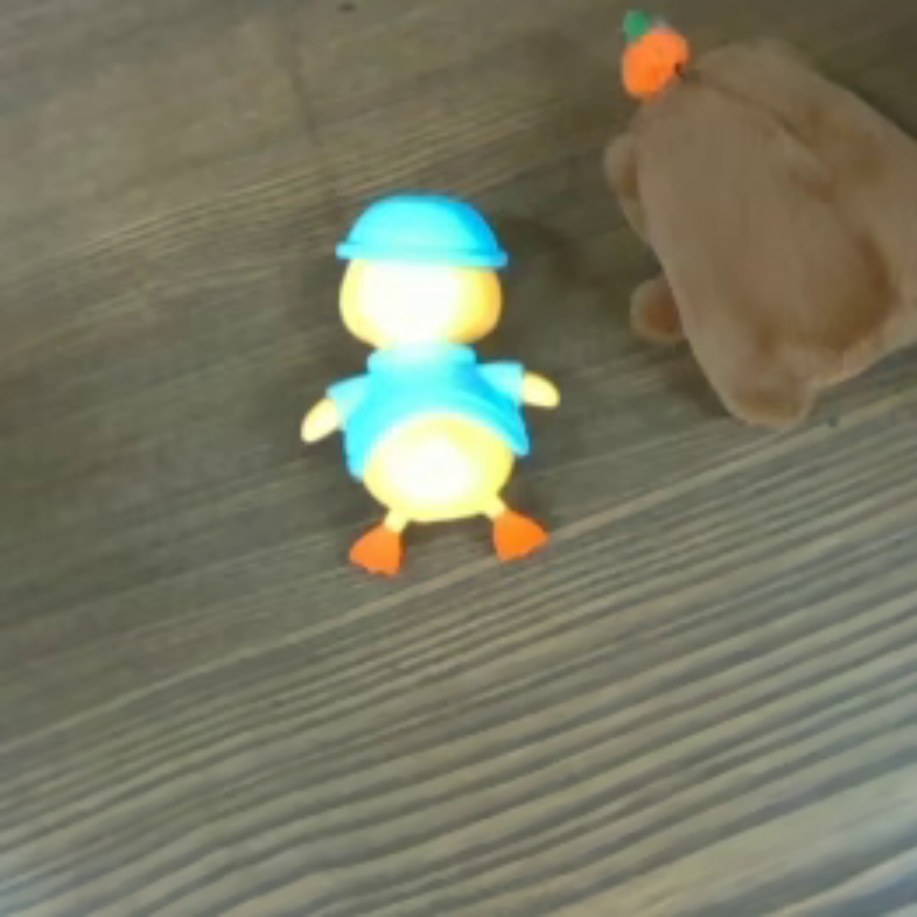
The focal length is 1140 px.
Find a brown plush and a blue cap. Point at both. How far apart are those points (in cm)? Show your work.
Brown plush: pixel (792, 208), depth ≈ 30.9 cm
Blue cap: pixel (421, 225), depth ≈ 35.0 cm
Gap across the image ≈ 10.2 cm
Depth gap = 35.0 − 30.9 = 4.1 cm
Straight-line distance = √(gap across the image² + depth gap²) = √(10.2² + 4.1²) = 11.0 cm
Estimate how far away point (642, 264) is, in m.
0.393
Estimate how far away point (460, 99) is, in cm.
41.3
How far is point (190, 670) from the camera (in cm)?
36.6
